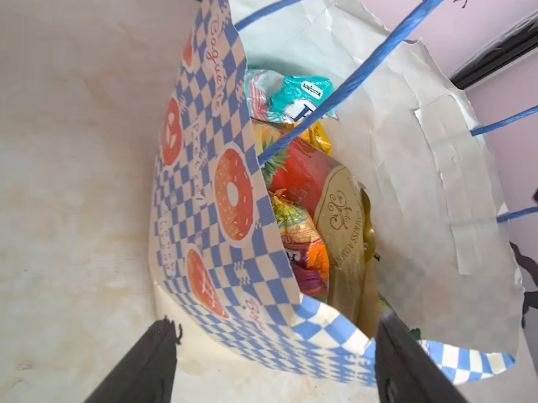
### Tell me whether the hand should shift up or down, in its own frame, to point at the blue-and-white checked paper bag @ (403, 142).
down

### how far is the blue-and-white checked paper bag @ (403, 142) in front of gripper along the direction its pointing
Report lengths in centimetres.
24.8 centimetres

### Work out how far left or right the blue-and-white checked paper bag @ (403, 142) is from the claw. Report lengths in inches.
5.5 inches right

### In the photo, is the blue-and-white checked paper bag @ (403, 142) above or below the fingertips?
above

